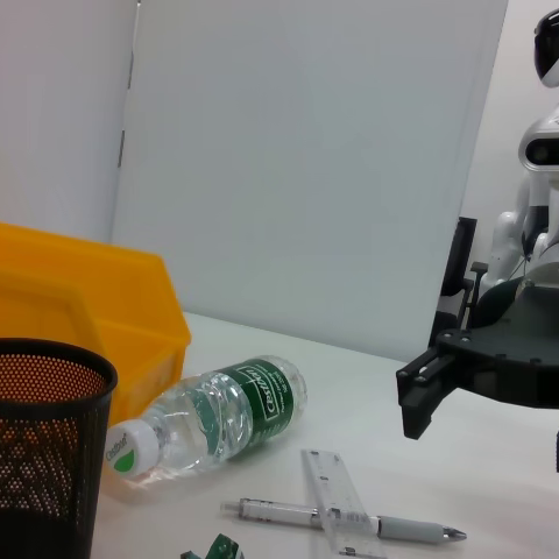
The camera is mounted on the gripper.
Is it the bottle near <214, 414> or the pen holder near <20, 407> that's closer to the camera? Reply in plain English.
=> Between the bottle near <214, 414> and the pen holder near <20, 407>, the lens is nearest to the pen holder.
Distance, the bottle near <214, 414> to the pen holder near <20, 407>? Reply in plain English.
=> A straight line from the bottle near <214, 414> to the pen holder near <20, 407> would be 19.0 cm long.
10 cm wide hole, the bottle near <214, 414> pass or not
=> Yes
